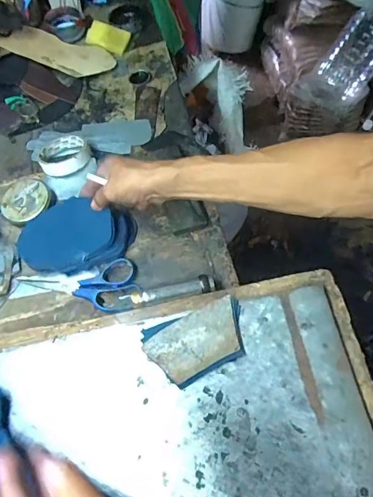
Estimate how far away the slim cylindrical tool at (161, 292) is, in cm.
50.6
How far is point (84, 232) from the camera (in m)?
0.528
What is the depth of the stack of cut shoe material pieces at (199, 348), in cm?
45.4
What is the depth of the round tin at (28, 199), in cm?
60.0
